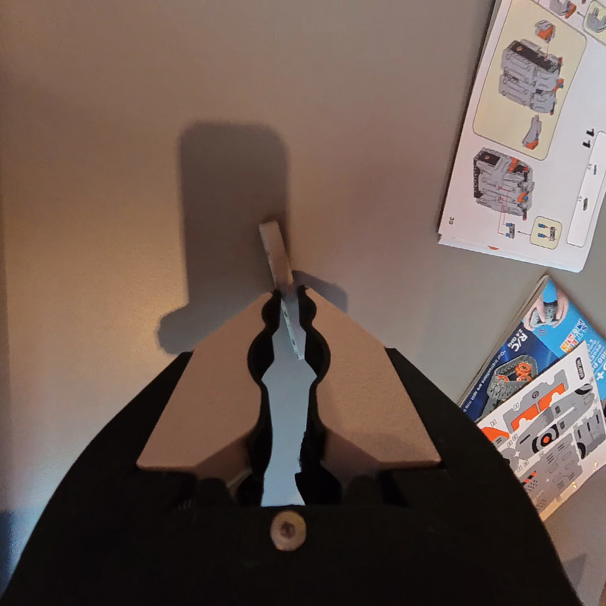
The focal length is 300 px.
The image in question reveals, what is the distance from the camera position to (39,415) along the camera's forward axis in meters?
0.129

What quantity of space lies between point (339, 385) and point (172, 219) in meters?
0.106

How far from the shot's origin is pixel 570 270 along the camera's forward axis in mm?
220

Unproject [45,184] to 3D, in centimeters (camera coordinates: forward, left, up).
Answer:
(12.0, 10.2, 4.6)

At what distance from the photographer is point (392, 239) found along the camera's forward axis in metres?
0.173

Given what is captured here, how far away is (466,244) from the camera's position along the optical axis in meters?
0.188

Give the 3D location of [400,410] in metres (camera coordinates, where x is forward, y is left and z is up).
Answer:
(0.075, -0.024, -0.027)

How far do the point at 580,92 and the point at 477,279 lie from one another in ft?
0.408

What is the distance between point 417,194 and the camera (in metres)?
0.174

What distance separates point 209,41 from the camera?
0.132m

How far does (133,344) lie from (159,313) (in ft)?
0.061

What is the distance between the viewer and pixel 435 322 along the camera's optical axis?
0.627 feet

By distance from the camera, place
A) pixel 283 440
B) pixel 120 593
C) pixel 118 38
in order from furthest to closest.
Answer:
pixel 283 440, pixel 118 38, pixel 120 593

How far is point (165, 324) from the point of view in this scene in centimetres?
14.1

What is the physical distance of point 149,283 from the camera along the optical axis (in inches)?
5.39

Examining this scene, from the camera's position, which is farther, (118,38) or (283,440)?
(283,440)

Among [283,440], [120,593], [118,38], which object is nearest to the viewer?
[120,593]

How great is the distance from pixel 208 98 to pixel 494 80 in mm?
153

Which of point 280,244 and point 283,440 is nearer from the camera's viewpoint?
point 280,244

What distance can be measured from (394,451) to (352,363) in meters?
0.029

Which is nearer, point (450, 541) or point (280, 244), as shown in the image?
point (450, 541)

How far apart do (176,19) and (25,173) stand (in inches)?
3.36

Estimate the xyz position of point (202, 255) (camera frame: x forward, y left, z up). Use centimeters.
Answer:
(14.2, 4.7, 2.1)
